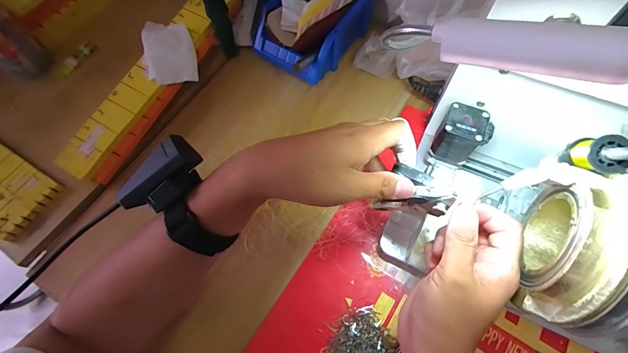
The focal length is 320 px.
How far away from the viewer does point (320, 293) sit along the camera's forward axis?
0.374m

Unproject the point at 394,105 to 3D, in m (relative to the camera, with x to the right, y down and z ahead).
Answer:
(0.125, -0.110, 0.488)

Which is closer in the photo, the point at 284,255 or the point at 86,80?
the point at 284,255

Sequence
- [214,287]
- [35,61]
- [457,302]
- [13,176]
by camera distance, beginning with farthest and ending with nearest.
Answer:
[35,61]
[13,176]
[214,287]
[457,302]

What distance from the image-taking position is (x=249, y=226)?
0.412 meters

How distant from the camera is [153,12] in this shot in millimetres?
682

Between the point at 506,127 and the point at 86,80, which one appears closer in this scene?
the point at 506,127

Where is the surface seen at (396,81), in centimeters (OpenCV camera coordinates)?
(12.9, -14.9, 49.8)

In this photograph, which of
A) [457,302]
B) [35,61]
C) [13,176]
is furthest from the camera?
[35,61]

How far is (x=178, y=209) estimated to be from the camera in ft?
0.862

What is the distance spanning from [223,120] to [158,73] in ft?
0.356

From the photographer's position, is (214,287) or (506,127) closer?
(506,127)

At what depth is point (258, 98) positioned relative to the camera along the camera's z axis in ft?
1.652

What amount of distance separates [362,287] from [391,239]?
6.6 centimetres

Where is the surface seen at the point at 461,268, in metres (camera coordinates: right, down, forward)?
(0.112, 0.070, 0.240)

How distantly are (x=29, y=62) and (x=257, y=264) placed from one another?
513 millimetres

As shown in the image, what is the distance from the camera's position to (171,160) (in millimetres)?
259

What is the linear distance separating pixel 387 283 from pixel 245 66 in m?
0.396

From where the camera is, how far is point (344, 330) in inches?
13.88

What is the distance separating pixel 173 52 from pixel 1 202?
30.4cm

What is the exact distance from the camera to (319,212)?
412 millimetres

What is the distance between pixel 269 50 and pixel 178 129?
184mm

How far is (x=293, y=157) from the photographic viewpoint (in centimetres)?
23.9
